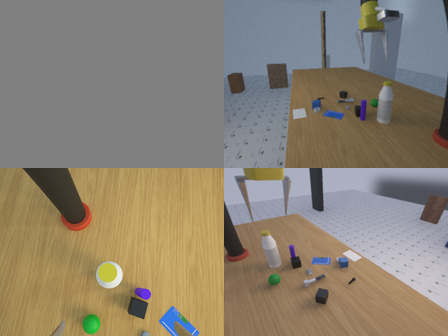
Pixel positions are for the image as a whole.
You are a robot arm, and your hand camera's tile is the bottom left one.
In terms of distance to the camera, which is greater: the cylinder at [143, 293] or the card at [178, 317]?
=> the card
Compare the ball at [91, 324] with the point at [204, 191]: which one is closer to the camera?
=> the ball at [91, 324]
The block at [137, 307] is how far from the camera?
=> 31.5 cm
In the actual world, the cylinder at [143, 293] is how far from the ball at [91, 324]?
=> 13.9 cm
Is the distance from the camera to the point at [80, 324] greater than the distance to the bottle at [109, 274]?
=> yep
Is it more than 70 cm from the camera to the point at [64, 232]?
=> nope
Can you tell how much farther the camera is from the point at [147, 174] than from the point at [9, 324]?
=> 9.4 cm
